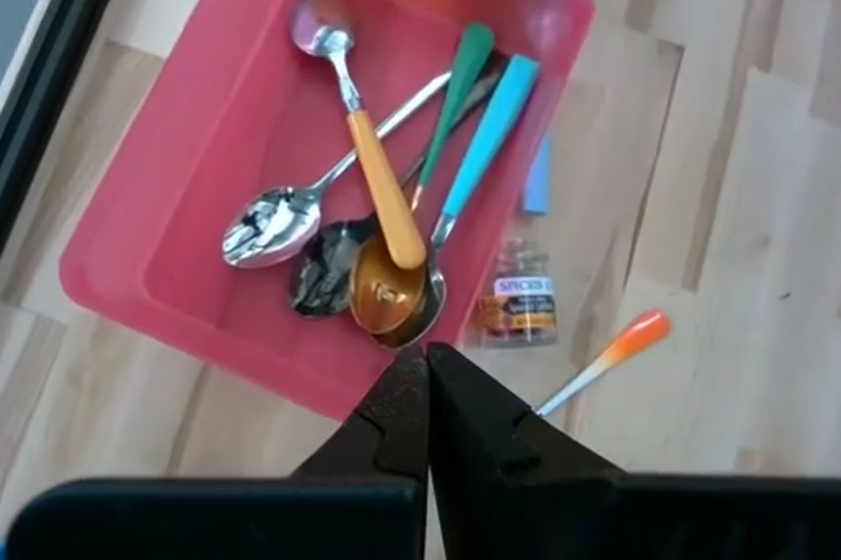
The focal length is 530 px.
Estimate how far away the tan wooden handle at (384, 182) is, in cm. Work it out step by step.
Actual size ≈ 9.9 cm
Edge pixels: (361, 111), (413, 268)
Size in pixels = √((413 - 361)² + (268 - 111)²) = 165 px
Depth = focal length × actual size / size in pixels = 530 × 9.9 / 165 = 31.8 cm
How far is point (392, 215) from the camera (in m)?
0.296
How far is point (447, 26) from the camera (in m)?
0.332
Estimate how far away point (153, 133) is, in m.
0.318
